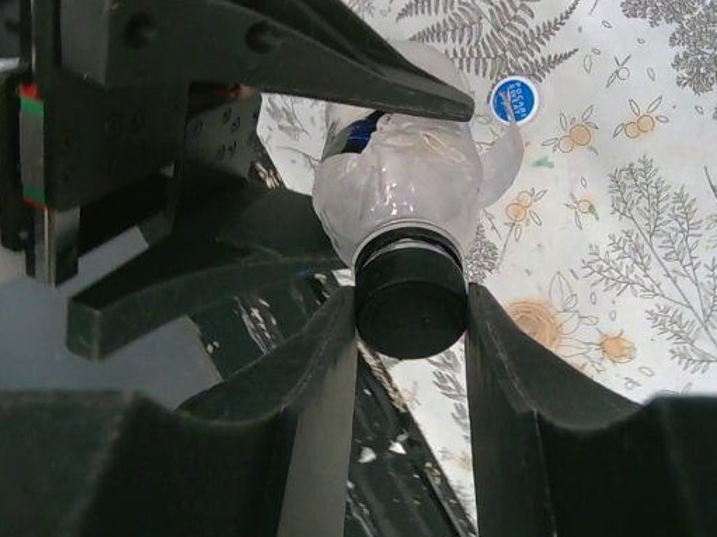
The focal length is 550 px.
estimated width of the black cap at 409,282 - 2.8 cm
nearest pick (the bottle at 406,184, the black cap at 409,282) - the black cap
true distance the bottle at 406,184 to the black cap at 409,282 - 3.7 cm
